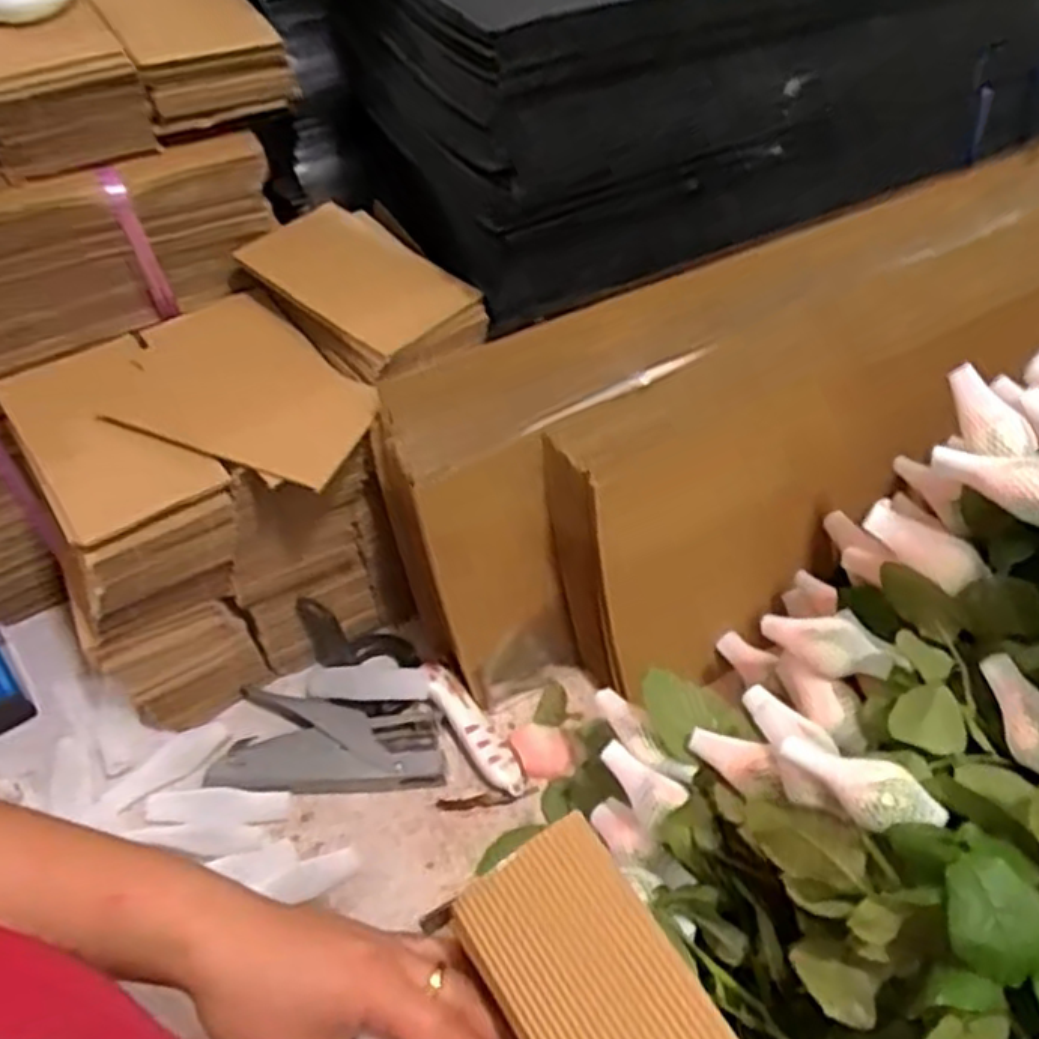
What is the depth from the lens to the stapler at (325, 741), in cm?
64.0
